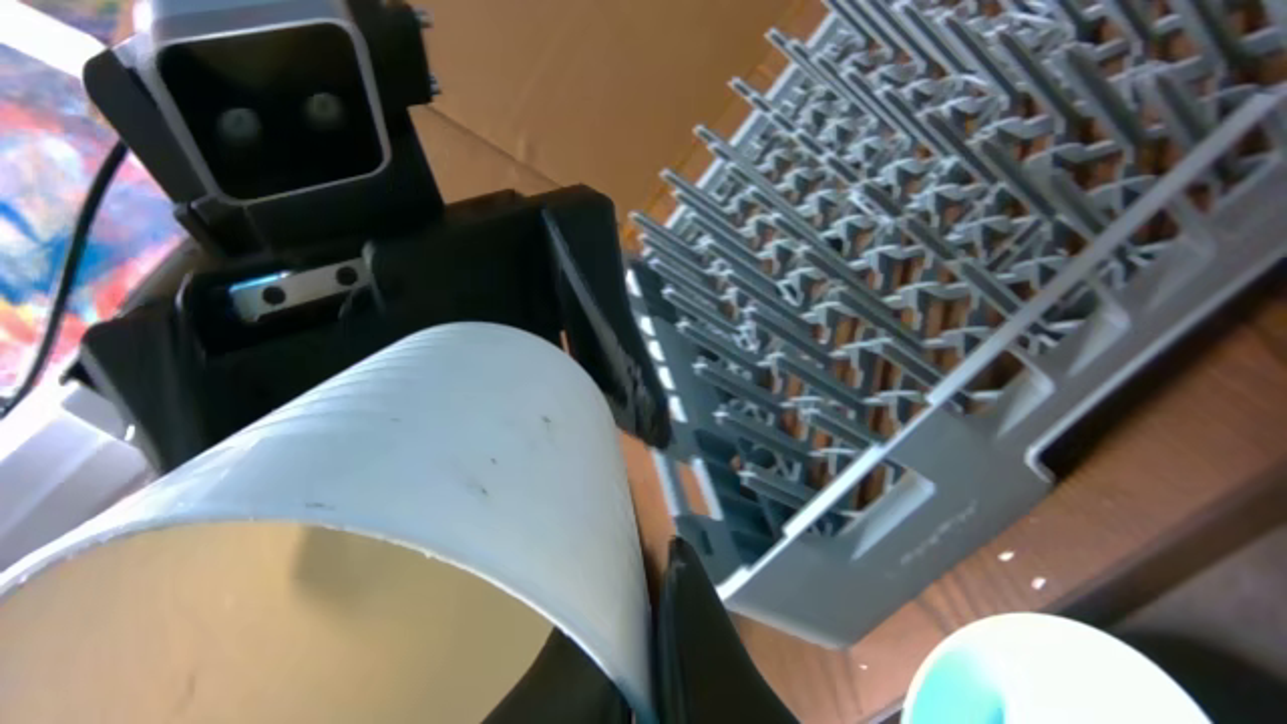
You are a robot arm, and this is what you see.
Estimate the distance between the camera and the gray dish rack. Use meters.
0.43
